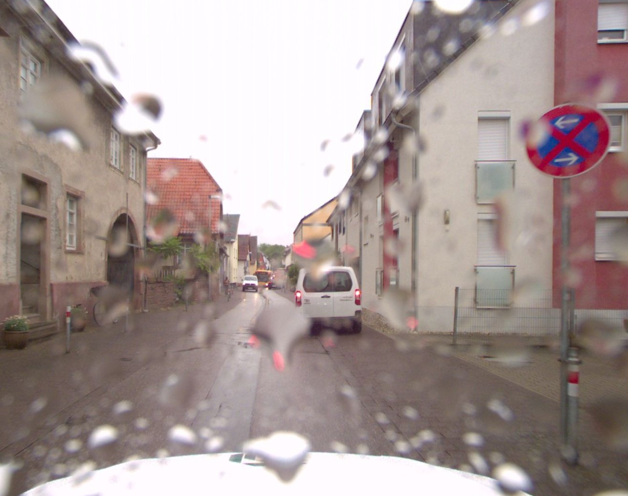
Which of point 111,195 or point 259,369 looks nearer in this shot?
point 259,369

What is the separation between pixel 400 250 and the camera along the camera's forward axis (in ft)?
50.6

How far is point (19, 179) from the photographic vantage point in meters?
9.08

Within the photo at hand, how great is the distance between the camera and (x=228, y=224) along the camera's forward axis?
66.7 metres

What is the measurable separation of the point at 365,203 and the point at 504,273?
1028 centimetres

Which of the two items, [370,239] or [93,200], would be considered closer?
[93,200]

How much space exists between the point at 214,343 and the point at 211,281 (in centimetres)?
1860

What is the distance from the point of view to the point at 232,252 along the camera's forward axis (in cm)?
6253

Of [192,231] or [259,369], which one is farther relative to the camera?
[192,231]

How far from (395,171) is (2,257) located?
1242 cm

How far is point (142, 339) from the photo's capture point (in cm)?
1023

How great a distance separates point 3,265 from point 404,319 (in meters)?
11.1

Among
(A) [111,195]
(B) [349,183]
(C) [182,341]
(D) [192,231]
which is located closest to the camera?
(C) [182,341]

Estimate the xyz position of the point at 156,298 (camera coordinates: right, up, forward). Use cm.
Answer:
(-710, -221, 1973)

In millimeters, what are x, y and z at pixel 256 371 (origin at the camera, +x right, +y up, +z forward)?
(-991, -1989, 7397)

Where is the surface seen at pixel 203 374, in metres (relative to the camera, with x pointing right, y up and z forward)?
(-1.75, -1.96, 6.94)

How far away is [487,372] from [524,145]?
4.24 metres

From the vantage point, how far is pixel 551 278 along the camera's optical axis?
44.1 feet

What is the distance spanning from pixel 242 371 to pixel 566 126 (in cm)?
545

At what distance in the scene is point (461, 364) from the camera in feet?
25.8

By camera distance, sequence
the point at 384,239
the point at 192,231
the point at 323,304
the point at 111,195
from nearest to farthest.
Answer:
the point at 323,304
the point at 111,195
the point at 384,239
the point at 192,231

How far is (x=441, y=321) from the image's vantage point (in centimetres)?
1323

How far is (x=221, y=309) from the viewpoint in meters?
21.1
